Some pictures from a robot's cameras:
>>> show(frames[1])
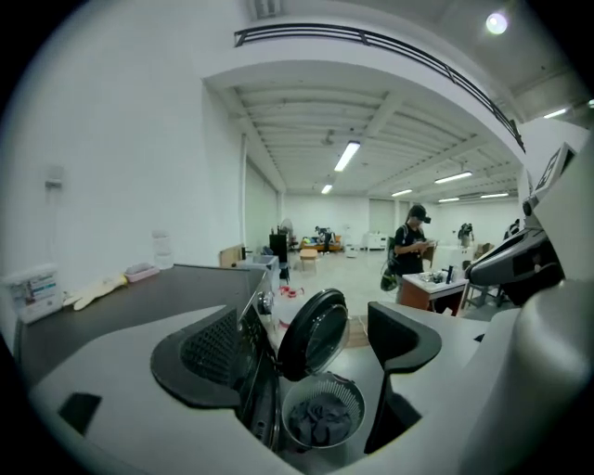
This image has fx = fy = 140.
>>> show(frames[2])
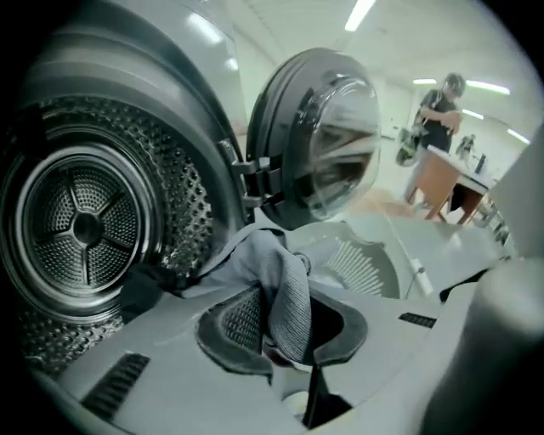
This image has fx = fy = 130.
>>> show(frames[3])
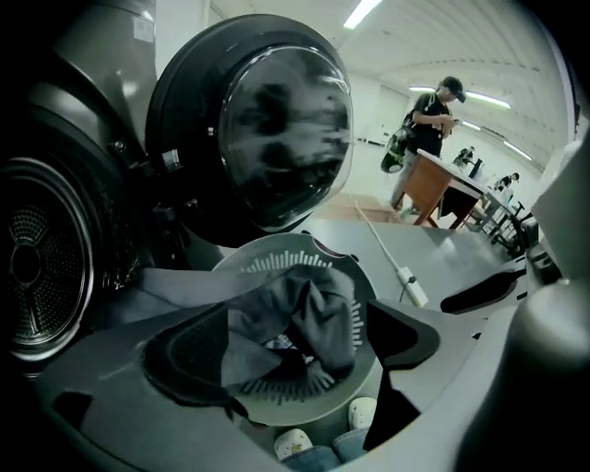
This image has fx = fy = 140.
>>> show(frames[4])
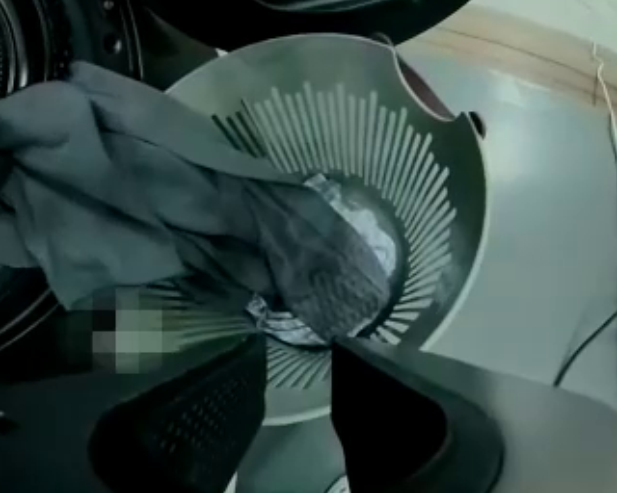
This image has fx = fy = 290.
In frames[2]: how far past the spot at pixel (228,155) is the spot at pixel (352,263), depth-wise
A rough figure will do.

0.2 metres

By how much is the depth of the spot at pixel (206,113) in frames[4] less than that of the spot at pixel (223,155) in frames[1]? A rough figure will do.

1.1 metres

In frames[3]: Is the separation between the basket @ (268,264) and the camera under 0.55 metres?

yes

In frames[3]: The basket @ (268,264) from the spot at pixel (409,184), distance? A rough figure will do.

1.2 metres

